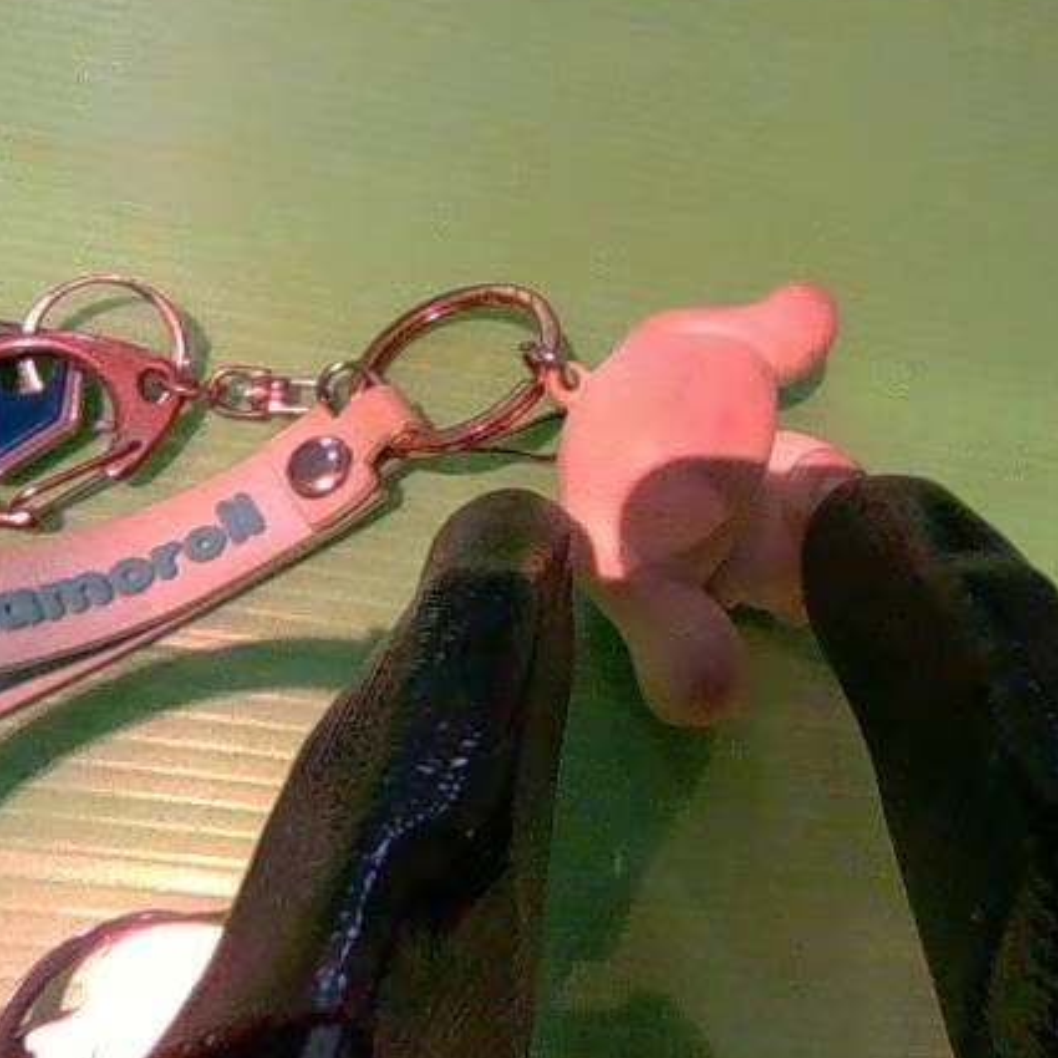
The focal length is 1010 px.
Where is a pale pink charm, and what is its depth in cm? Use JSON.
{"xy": [680, 469], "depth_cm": 11.3}
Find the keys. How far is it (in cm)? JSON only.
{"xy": [70, 416], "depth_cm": 11.7}
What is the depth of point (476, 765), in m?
0.062
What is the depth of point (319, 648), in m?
0.113
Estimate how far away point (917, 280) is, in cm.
14.8
